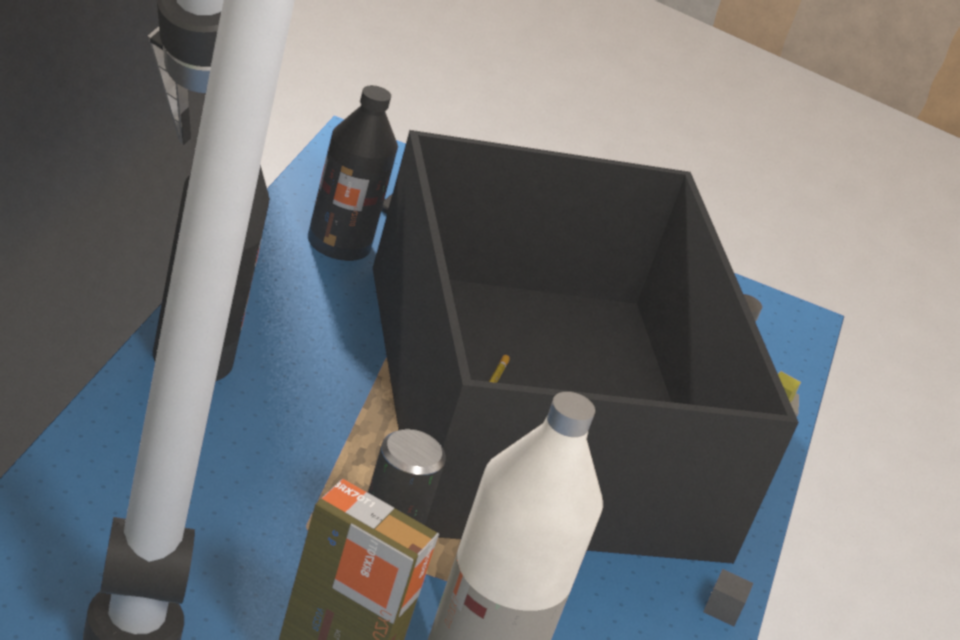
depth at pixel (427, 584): 1.51 m
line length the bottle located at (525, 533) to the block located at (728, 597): 0.37 m
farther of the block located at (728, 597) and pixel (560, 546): the block located at (728, 597)
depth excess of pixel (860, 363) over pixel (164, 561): 2.00 m
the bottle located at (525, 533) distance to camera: 1.25 m
